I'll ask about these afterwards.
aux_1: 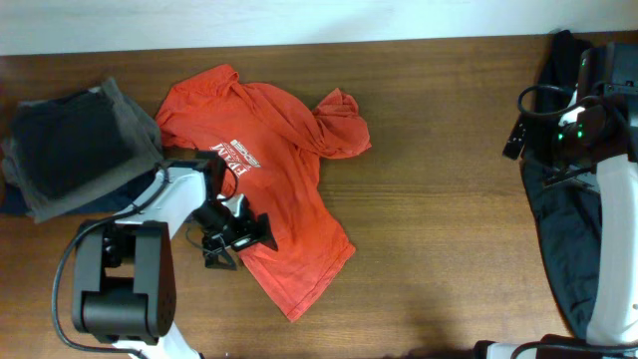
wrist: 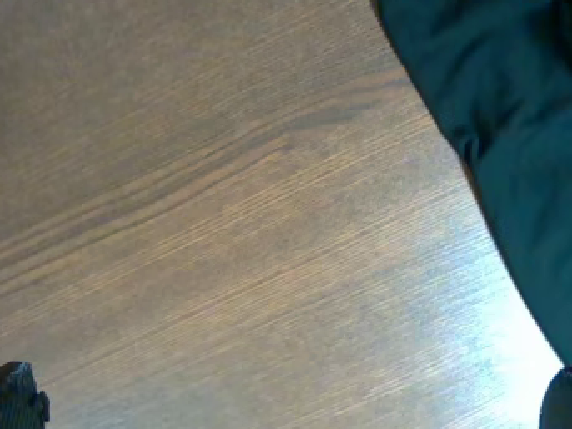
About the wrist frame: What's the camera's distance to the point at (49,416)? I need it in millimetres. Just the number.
391
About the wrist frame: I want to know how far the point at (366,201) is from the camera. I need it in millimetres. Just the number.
361
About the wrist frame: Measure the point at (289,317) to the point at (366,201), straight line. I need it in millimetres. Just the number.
96
